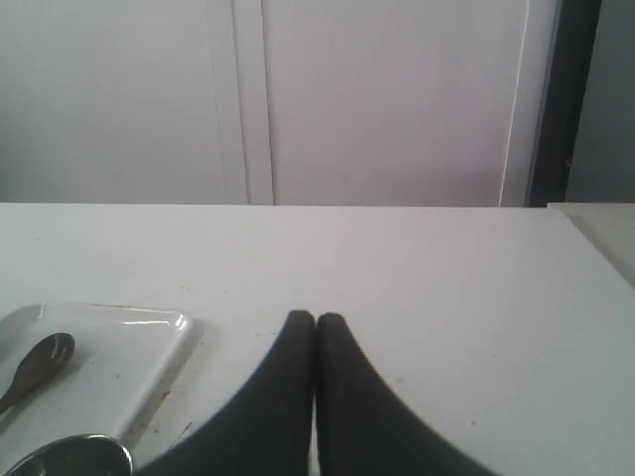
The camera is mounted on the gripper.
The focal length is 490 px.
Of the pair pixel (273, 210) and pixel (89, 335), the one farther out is pixel (273, 210).
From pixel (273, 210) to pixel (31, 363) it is 39.9 centimeters.
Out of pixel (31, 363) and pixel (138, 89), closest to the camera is pixel (31, 363).
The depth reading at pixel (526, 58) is 85.9 centimeters.
